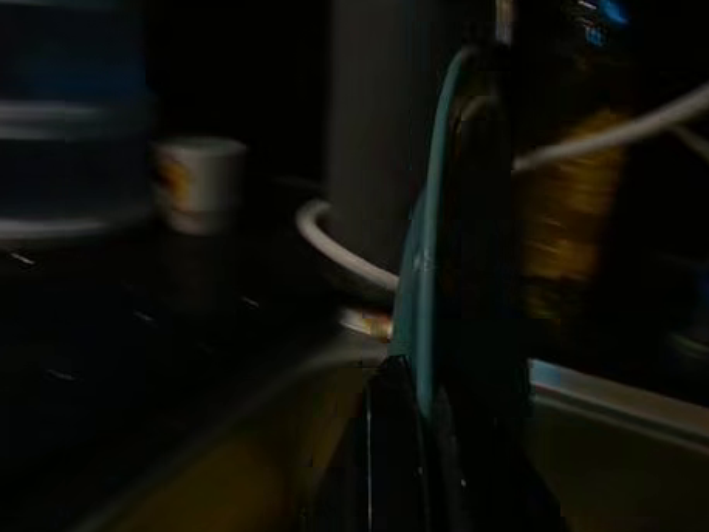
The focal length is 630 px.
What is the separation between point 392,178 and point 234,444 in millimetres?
194

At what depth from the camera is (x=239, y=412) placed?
355 millimetres

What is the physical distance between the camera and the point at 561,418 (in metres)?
0.385

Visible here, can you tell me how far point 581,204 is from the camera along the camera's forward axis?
41.5 centimetres

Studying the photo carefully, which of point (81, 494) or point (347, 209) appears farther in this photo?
point (347, 209)

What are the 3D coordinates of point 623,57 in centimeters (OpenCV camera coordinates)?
(16.8, -13.0, 39.3)

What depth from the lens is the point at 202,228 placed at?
1.808ft

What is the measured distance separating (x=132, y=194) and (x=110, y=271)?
11.0cm

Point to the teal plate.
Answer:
[437, 225]

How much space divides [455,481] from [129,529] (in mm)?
257

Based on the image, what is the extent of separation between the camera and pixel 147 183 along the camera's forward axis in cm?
55.6

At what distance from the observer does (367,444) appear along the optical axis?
80mm

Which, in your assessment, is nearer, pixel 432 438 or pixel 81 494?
pixel 432 438

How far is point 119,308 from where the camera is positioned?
0.404 metres

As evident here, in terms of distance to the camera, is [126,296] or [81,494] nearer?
[81,494]

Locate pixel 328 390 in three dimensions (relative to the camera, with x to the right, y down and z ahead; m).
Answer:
(-0.017, 0.082, 0.411)

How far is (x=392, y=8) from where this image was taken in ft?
1.257

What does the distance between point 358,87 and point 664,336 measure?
26.0 centimetres
